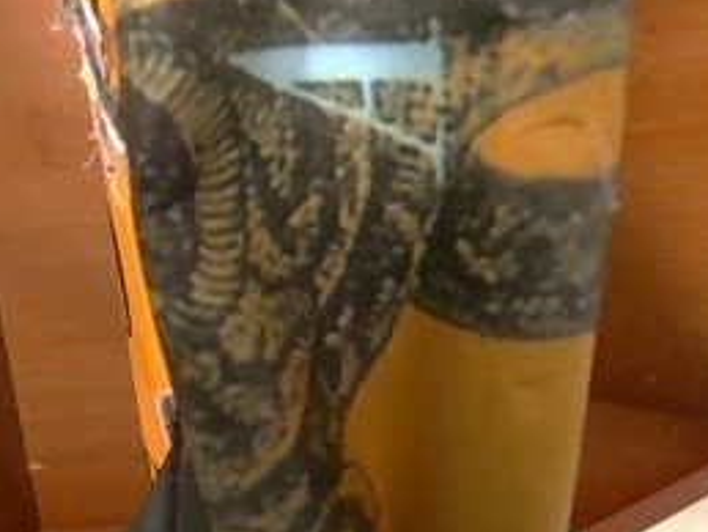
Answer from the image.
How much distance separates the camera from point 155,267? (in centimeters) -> From the lens, point 155,267 is about 5.8cm away.
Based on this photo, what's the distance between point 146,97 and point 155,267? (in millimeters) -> The 3D distance between point 146,97 and point 155,267 comes to 10mm.
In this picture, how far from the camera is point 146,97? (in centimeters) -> Point 146,97 has a depth from the camera of 5.2cm.
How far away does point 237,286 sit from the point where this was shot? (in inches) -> Point 237,286 has a depth from the camera of 2.2in.
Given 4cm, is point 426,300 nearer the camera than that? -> No.
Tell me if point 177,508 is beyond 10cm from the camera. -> No.
